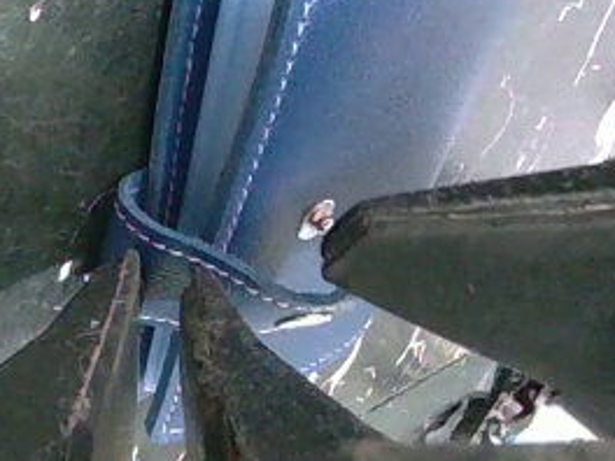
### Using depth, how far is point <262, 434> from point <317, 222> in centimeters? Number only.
8.5

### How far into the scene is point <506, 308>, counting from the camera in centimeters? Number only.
15.6

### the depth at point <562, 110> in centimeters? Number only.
29.0

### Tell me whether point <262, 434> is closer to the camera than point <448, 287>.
yes

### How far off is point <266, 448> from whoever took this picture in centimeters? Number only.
7.5

